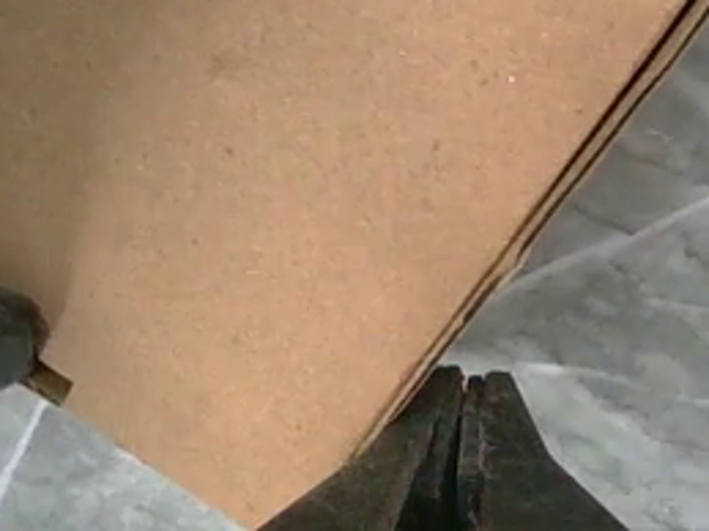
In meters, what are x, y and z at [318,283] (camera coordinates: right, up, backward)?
(-0.003, -0.002, -0.114)

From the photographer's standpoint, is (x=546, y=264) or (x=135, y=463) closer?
(x=546, y=264)

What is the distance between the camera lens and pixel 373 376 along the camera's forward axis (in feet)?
0.38

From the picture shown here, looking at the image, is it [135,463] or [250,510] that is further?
[135,463]

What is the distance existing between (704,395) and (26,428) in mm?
122

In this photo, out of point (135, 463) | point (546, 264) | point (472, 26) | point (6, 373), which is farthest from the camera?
point (135, 463)

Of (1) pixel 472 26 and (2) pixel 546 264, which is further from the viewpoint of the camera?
(2) pixel 546 264

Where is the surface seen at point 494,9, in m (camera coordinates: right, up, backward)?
(0.013, 0.023, -0.097)

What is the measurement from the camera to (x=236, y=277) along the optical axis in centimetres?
11.7

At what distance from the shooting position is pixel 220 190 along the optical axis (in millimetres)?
113

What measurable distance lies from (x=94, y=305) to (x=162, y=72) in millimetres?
29

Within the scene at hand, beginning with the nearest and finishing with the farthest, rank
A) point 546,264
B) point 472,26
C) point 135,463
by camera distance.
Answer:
point 472,26 < point 546,264 < point 135,463

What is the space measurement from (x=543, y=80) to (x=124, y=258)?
5.0 cm

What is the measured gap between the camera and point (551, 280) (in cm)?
16.2

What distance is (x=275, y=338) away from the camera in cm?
11.8

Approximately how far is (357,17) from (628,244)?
71 millimetres

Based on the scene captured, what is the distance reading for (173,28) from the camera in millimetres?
109

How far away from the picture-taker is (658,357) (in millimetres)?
161

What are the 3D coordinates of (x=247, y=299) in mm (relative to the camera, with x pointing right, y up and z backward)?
(-11, -4, -117)

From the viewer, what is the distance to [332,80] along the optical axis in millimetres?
105

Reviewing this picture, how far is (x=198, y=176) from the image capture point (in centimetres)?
11.4

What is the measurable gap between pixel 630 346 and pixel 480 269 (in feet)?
0.21

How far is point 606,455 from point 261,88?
93 mm
